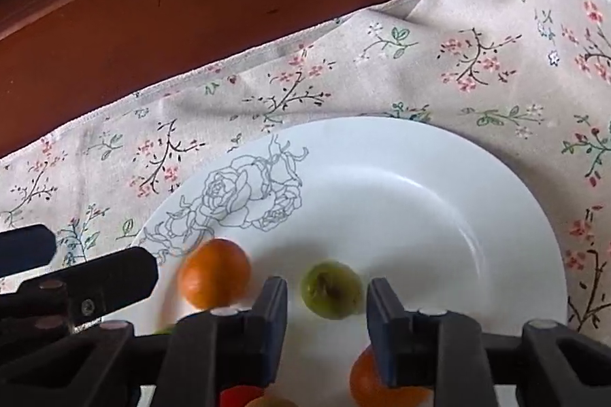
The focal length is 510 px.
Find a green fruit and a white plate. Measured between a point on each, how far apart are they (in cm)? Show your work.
Green fruit: pixel (329, 285), depth ≈ 20.1 cm
White plate: pixel (409, 202), depth ≈ 23.1 cm
Gap in the image plane ≈ 4.9 cm
Depth gap = 23.1 - 20.1 = 3.0 cm
Distance = √(gap in the image plane² + depth gap²) = √(4.9² + 3.0²) = 5.7 cm
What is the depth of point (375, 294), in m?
0.125
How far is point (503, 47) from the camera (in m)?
0.282
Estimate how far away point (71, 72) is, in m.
0.330
